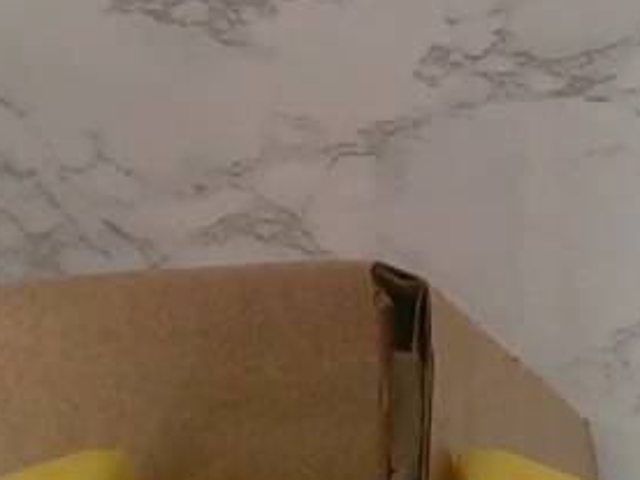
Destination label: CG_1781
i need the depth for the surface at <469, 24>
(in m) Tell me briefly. 0.25 metres, roughly.
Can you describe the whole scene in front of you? A brown cardboard box fills the lower part of the view, with a folded seam and a dark gap at its corner. Behind it is a pale marble-look surface with grey veins. Two yellow tips, likely my gripper's fingers, poke in at the bottom edge.
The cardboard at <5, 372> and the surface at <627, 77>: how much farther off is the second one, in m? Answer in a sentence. The surface at <627, 77> sits 0.13 metres further back.
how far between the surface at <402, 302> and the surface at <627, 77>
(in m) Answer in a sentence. I'd say 0.17 metres.
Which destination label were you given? CG_1781
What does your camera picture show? It shows the corner of a brown cardboard box against a white, grey-veined marble-patterned surface, with two yellow tips at the bottom edge.
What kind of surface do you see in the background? White marble-look surface with grey veins
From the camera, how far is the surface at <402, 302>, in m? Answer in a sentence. Its depth is about 0.09 metres.
